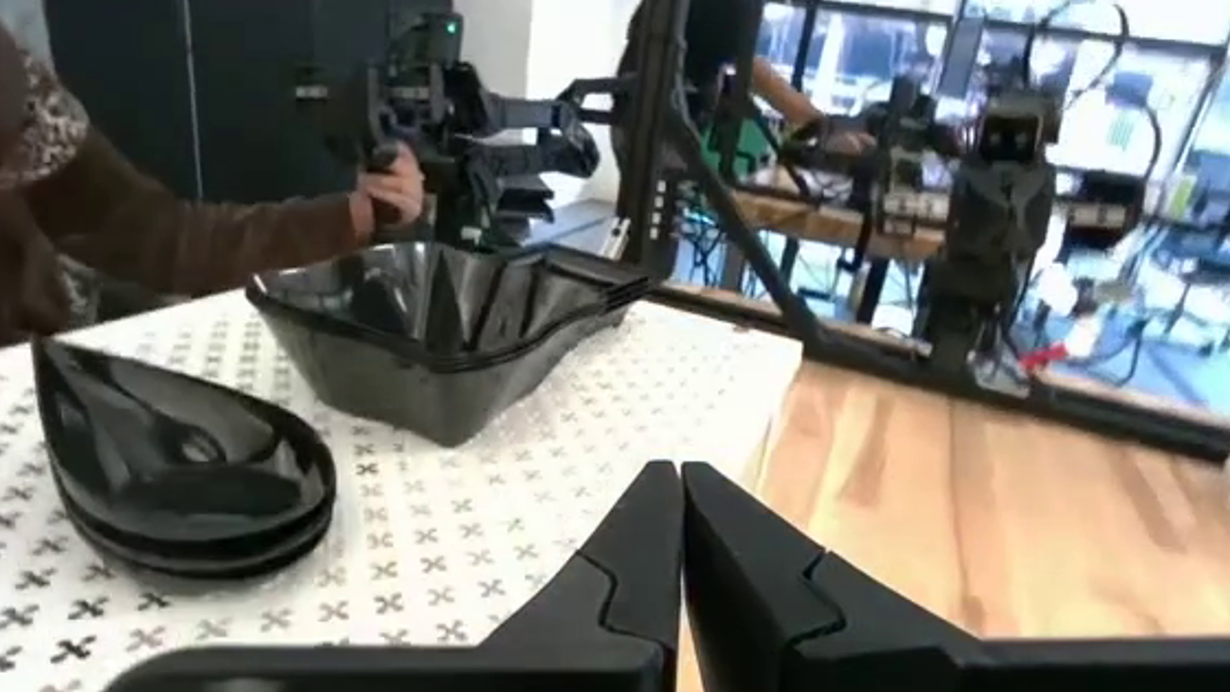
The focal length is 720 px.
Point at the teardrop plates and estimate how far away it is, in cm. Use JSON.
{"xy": [179, 482], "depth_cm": 15.1}
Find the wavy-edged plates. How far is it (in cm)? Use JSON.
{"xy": [444, 317], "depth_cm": 27.8}
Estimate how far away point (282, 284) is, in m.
0.226
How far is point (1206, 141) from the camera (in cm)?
394.2
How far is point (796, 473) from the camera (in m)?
0.550
